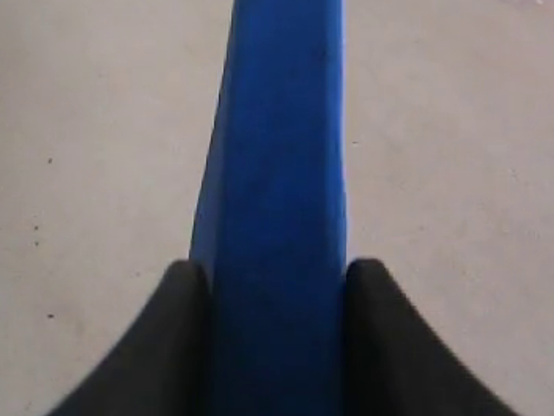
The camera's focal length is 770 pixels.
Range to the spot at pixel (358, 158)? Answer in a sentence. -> The camera sees the spot at pixel (358, 158) at a depth of 46.8 cm.
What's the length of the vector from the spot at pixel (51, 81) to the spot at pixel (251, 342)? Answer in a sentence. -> A string stretched from the spot at pixel (51, 81) to the spot at pixel (251, 342) would measure 48.6 cm.
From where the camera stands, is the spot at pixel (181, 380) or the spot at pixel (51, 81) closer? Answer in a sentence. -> Of the spot at pixel (181, 380) and the spot at pixel (51, 81), the one in front from the camera's view is the spot at pixel (181, 380).
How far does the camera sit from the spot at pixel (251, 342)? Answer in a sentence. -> Relative to the camera, the spot at pixel (251, 342) sits at a depth of 9.3 cm.
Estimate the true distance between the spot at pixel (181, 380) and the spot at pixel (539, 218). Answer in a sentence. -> A straight line from the spot at pixel (181, 380) to the spot at pixel (539, 218) would be 37.5 cm long.
